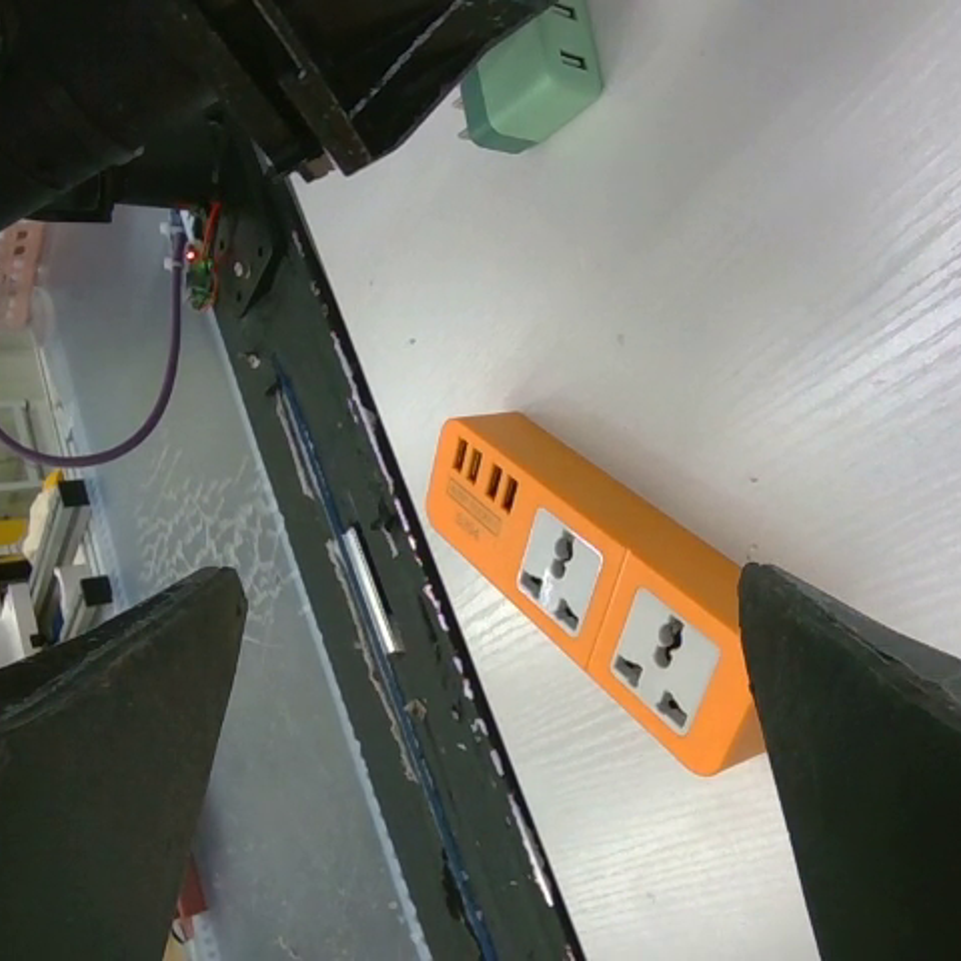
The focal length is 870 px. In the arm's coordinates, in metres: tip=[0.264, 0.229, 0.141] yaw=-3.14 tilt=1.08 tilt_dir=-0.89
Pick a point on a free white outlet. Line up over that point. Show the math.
Free white outlet: at (665, 659)
Going straight down, the gripper lands at: (865, 503)
Error right in the picture ≈ -0.047 m
Error up in the picture ≈ -0.051 m
Picture right, in the arm's axes = (cos(yaw), sin(yaw)) = (cos(-3.14), sin(-3.14)) = (-1.000, -0.002)
Picture up, in the arm's axes = (-sin(yaw), cos(yaw)) = (0.002, -1.000)
Move = error right * picture right + error up * picture up = -0.047 * (-1.000, -0.002) + (-0.051) * (0.002, -1.000) = (0.047, 0.051) m
New position = tip + move = (0.264, 0.229) + (0.047, 0.051) = (0.311, 0.280) m
Distance to move = sqrt(0.047^2 + 0.051^2) = 0.069 m
Lined up before moving (within 0.02 m)? 0.069 >= 0.02, so no
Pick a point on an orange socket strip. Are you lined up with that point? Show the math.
Orange socket strip: at (607, 571)
Going straight down, the gripper lands at: (865, 503)
Error right in the picture ≈ -0.068 m
Error up in the picture ≈ -0.027 m
Picture right, in the arm's axes = (cos(yaw), sin(yaw)) = (cos(-3.14), sin(-3.14)) = (-1.000, -0.002)
Picture up, in the arm's axes = (-sin(yaw), cos(yaw)) = (0.002, -1.000)
Move = error right * picture right + error up * picture up = -0.068 * (-1.000, -0.002) + (-0.027) * (0.002, -1.000) = (0.068, 0.027) m
New position = tip + move = (0.264, 0.229) + (0.068, 0.027) = (0.332, 0.256) m
Distance to move = sqrt(0.068^2 + 0.027^2) = 0.073 m
Lined up (within 0.02 m)? 0.073 >= 0.02, so no
